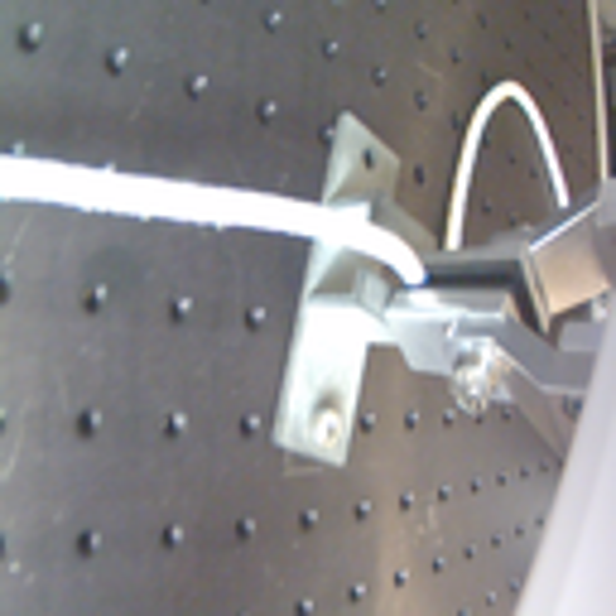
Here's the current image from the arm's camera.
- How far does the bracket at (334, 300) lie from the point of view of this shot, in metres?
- Around 0.155 metres.
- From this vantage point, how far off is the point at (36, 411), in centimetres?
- Around 11.5 centimetres.
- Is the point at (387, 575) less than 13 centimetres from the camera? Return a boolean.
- False
